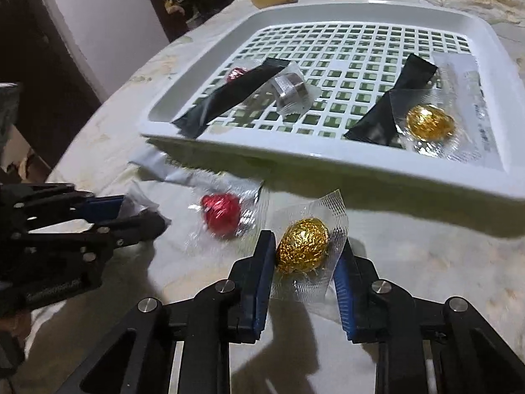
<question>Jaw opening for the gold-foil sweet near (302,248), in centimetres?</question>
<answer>2.2 cm</answer>
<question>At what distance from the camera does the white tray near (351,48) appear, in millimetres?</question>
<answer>237 mm</answer>
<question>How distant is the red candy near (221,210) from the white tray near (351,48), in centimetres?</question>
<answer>20.0 cm</answer>
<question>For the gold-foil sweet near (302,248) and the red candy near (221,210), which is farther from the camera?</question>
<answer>The red candy</answer>
